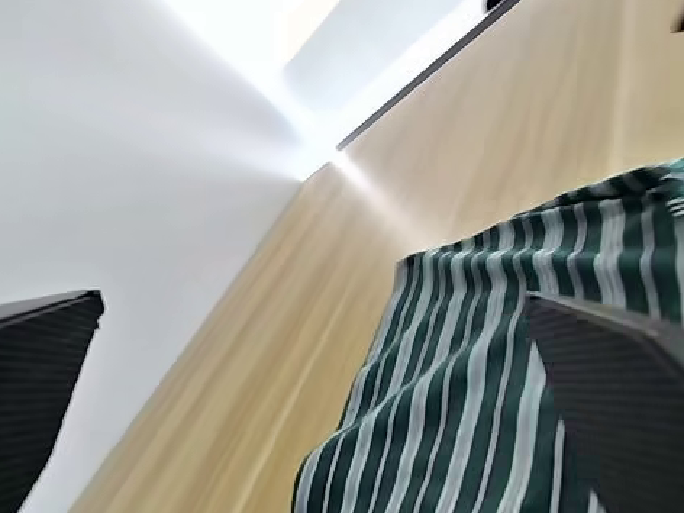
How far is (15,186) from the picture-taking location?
64.1 cm

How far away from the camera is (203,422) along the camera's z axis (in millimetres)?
499

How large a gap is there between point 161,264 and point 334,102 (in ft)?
1.687

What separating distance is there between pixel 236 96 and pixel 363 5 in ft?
0.983

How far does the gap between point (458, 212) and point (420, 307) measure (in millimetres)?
107

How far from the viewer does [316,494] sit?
0.942ft

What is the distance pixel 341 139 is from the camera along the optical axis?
3.323ft

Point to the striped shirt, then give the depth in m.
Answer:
[516, 412], 0.228 m

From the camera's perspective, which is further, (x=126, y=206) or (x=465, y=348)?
(x=126, y=206)

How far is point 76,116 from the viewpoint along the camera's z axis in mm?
701

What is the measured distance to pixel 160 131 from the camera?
0.776 m

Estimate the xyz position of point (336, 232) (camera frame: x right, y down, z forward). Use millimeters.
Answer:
(-8, -33, 608)

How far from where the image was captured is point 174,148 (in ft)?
2.580

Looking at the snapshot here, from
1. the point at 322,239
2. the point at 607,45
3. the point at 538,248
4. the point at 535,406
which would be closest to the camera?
the point at 535,406

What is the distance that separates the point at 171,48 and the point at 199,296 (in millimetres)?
477

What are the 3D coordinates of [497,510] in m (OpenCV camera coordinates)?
(0.068, 0.112, 0.201)

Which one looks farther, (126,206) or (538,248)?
(126,206)

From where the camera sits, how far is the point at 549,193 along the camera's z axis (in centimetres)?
32.8
